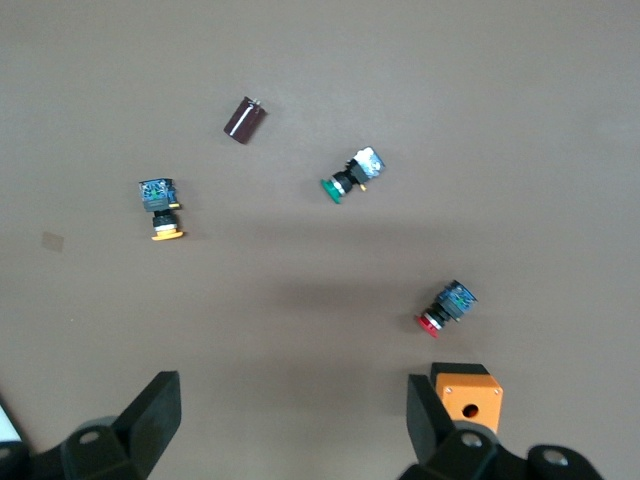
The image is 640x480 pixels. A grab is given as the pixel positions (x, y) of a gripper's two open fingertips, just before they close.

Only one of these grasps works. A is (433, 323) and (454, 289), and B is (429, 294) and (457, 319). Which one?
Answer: B

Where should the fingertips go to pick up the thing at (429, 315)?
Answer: [[424, 286], [466, 322]]

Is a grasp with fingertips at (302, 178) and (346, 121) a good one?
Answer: No

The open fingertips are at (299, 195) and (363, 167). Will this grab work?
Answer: No

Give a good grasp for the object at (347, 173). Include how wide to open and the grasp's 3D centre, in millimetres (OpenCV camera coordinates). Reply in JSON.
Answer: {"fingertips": [[339, 158], [367, 195]], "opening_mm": 60, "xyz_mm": [40, -84, 502]}

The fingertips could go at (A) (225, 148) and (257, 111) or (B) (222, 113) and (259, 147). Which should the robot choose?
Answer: B

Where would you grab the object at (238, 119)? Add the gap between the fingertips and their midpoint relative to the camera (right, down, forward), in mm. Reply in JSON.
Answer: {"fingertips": [[230, 110], [263, 133]], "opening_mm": 50, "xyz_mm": [-96, -152, 491]}

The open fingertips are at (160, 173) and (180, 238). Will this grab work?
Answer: Yes

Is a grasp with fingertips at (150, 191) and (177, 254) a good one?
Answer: No

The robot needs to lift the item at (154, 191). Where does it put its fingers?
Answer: [[146, 212], [187, 201]]

